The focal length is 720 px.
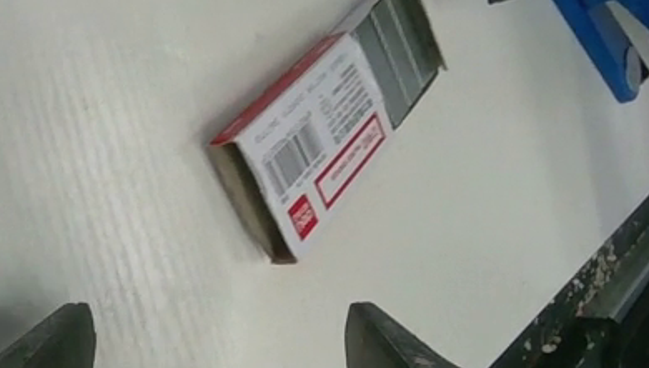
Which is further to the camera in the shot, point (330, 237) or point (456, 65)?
point (456, 65)

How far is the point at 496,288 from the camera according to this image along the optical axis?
323 mm

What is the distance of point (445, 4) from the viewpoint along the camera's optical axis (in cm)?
30.4

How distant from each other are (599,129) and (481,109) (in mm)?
159

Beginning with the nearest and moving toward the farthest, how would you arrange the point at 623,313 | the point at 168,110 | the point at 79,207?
1. the point at 79,207
2. the point at 168,110
3. the point at 623,313

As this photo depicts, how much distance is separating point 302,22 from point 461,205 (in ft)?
0.374

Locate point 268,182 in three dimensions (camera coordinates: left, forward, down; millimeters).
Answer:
(15, 188, 0)

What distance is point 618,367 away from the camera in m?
0.416

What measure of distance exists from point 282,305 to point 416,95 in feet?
0.314

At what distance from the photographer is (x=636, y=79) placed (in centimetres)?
48.3

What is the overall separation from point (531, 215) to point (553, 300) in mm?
49

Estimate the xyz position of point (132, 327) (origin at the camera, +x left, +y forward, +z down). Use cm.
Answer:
(4.6, 16.4, 3.4)

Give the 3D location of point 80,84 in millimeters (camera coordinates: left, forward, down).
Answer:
(55, 159, -23)

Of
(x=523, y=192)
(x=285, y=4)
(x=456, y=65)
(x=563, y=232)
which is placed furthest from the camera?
(x=563, y=232)

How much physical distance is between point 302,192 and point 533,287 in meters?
0.195

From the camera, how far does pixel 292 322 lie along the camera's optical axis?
0.693 ft

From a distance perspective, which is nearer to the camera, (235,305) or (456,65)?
(235,305)

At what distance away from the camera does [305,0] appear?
0.229 m

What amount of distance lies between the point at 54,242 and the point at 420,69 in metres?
0.157

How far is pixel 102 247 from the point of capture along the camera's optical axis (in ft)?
0.522

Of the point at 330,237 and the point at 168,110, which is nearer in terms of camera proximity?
the point at 168,110

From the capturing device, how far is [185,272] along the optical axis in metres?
0.179

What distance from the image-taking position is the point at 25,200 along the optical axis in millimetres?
144
